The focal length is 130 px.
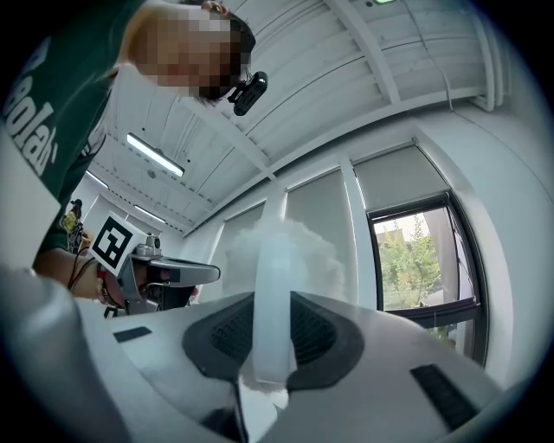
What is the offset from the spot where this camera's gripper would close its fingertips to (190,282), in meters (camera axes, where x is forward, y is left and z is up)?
(0.052, 0.115, -0.030)

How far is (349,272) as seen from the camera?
0.797m

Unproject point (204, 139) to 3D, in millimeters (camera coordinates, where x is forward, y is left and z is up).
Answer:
(1514, 1001, 1180)

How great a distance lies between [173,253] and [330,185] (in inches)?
227.53

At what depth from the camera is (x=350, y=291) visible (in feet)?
2.406

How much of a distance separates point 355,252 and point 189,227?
14.904ft

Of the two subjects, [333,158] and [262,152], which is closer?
[333,158]

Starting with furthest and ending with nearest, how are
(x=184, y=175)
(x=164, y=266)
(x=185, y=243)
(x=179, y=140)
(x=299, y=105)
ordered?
(x=185, y=243)
(x=184, y=175)
(x=179, y=140)
(x=299, y=105)
(x=164, y=266)

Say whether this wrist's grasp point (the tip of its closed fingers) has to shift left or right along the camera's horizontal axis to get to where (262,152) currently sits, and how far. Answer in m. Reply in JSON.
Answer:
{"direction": "left", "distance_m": 0.178}

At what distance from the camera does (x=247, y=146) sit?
146.6 cm

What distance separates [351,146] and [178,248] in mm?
6082

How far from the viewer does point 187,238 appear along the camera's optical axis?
171.02 inches

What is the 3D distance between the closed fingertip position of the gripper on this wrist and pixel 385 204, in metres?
1.144

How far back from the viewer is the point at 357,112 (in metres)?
0.985

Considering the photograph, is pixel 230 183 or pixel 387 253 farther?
pixel 230 183

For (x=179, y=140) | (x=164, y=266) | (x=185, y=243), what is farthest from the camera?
(x=185, y=243)

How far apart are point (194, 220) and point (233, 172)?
2576 mm

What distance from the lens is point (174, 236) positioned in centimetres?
454.7

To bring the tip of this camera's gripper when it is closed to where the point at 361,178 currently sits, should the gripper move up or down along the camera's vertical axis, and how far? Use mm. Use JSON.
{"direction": "up", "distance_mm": 487}

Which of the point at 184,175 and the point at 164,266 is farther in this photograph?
the point at 184,175

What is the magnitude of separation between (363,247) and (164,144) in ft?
9.259

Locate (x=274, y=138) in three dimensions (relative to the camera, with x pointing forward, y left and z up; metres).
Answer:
(1.455, 0.019, 1.069)

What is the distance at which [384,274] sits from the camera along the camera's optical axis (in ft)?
2.381

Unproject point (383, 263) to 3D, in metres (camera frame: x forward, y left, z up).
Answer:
(0.765, -0.770, -0.283)

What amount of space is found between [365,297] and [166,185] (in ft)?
10.977

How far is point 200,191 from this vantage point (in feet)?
8.215

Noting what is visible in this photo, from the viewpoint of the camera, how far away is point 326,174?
138.6 centimetres
